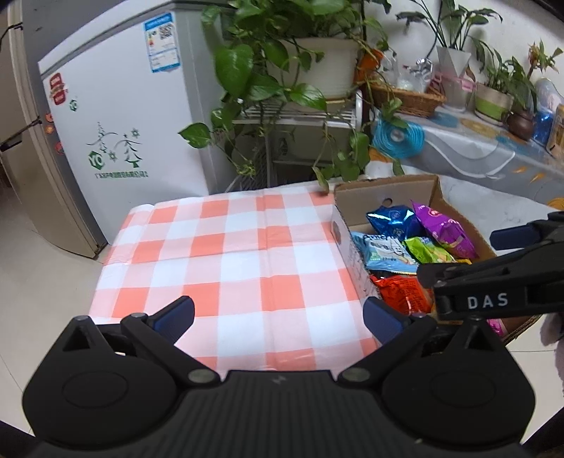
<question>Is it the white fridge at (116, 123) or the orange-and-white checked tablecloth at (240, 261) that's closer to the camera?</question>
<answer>the orange-and-white checked tablecloth</answer>
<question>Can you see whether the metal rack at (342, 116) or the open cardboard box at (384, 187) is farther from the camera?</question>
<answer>the metal rack</answer>
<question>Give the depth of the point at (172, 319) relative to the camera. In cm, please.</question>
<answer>11.3cm</answer>
